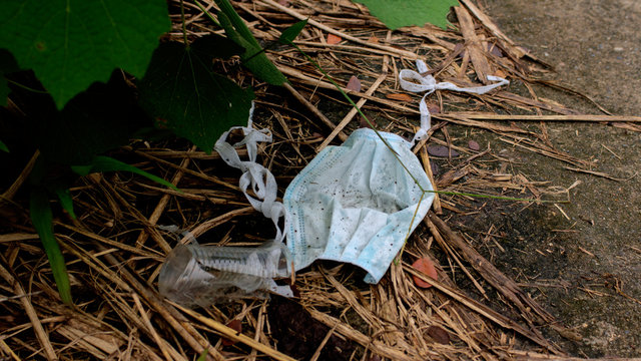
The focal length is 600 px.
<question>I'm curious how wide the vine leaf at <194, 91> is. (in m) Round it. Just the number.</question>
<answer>0.09</answer>
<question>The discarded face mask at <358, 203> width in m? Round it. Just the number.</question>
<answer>0.15</answer>
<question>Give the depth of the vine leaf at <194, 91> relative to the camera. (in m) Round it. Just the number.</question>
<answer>0.47</answer>
